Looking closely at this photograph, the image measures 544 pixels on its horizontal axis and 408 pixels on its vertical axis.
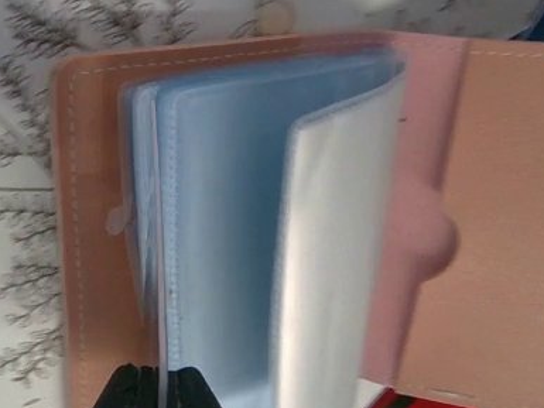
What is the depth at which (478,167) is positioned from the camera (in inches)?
6.18

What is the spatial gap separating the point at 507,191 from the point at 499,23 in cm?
4.8

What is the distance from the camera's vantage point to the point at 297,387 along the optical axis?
0.145 meters

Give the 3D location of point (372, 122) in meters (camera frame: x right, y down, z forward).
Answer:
(0.021, -0.018, 0.138)

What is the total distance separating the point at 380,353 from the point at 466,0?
0.097m

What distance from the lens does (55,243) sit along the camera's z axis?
0.136 m

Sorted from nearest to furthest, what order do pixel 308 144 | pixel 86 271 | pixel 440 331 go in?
pixel 308 144 → pixel 86 271 → pixel 440 331

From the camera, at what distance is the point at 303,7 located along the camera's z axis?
0.143m

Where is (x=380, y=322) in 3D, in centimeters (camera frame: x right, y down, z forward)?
(2.8, 3.2, 17.8)

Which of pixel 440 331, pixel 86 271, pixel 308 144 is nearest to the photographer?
pixel 308 144

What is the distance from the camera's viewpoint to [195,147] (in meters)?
0.117

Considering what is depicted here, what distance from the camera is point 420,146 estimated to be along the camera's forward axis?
6.24 inches

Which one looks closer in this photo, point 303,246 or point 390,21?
point 303,246

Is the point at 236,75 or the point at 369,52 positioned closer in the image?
the point at 236,75

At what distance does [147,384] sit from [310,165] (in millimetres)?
54

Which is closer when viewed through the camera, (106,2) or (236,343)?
(106,2)

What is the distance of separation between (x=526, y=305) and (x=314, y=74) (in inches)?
3.21

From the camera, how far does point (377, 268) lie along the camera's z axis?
6.65 inches

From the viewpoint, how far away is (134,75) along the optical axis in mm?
125

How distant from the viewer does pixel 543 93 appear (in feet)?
0.488

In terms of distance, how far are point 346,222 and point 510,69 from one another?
0.166ft

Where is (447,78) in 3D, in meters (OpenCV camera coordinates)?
(0.040, -0.029, 0.152)
